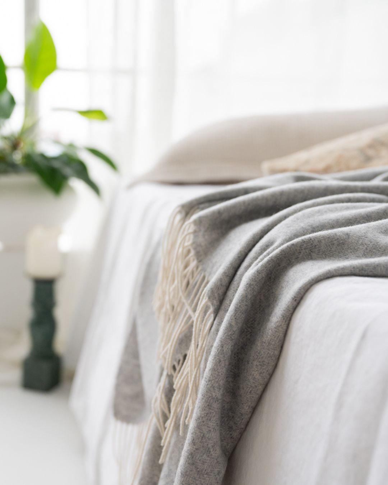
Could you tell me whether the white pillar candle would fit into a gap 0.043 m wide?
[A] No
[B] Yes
A
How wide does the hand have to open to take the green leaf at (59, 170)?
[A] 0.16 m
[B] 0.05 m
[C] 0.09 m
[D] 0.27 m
C
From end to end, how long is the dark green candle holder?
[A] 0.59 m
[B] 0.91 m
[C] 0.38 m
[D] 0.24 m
D
